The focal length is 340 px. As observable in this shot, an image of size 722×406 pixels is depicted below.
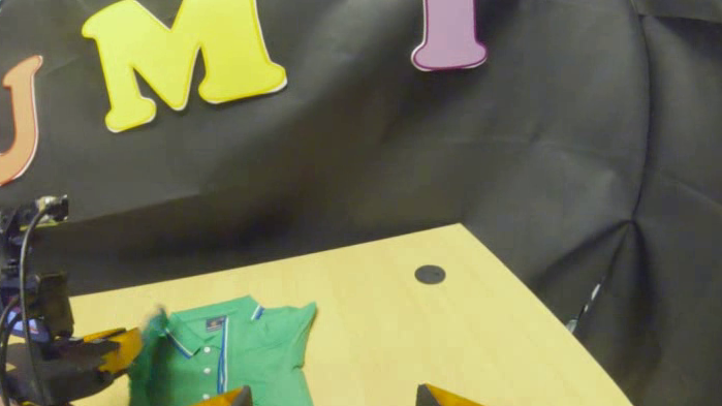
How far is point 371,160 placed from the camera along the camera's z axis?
2.025ft

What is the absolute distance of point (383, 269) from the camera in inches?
23.08

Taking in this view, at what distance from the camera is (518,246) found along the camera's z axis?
696 mm

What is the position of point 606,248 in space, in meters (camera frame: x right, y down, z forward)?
(0.619, 0.085, 0.687)

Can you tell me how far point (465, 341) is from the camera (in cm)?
40.5

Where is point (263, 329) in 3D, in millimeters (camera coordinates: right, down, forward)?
(-140, 203, 447)

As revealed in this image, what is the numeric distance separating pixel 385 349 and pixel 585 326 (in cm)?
75.5

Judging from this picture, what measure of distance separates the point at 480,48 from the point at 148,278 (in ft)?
2.848

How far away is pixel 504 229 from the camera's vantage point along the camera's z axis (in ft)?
2.272

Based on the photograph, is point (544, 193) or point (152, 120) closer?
point (152, 120)

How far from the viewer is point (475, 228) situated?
0.709 metres

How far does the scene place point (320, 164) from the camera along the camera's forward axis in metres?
0.602

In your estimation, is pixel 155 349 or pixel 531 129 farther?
pixel 531 129

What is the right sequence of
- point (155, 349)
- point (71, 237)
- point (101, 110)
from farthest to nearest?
point (71, 237), point (101, 110), point (155, 349)

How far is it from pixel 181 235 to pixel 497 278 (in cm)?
60.1

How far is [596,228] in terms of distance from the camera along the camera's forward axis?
656mm

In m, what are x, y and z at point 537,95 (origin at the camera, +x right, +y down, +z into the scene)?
(0.343, -0.255, 0.576)

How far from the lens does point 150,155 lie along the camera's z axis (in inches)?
20.71

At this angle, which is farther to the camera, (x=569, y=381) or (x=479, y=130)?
(x=479, y=130)

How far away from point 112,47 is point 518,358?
0.837 metres

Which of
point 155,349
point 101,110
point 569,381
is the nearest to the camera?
point 569,381

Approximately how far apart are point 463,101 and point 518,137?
0.461 ft

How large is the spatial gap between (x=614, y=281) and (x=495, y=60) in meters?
0.668
